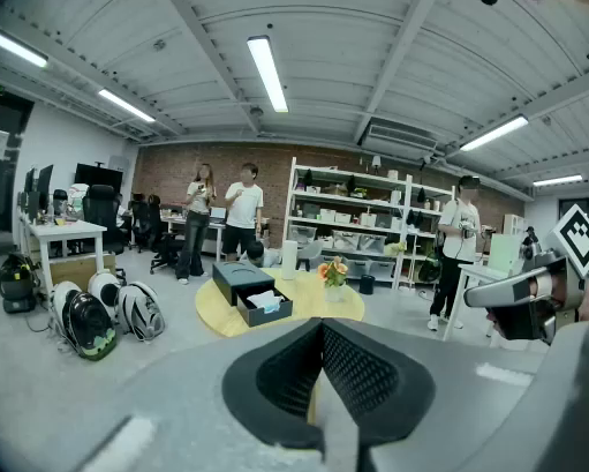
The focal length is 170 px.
1. Please report the distance between the lens and the box at pixel (244, 285). (in meters) Just the number.
0.51
2. Camera distance of the surface at (295, 298)? (in meters) Just the number.
0.60
3. closest to cam between the surface at (374, 111) and the surface at (197, 162)?
surface at (374, 111)
4. From the box at pixel (244, 285), how far is the surface at (339, 247)? (in meters) Just the number.
2.30
5. Can you tell how far the surface at (265, 136) is from the camera? (in meters) Just the number.
3.38
6. The surface at (339, 247) or the surface at (189, 149): which one is farther away from the camera?
surface at (189, 149)
7. 1.2 metres: is the surface at (392, 229) farther than that from the camera?
Yes.
8. In three-dimensional space, how far apart are the surface at (189, 149) and the surface at (197, 162)? (in meters) Just the number.
0.46
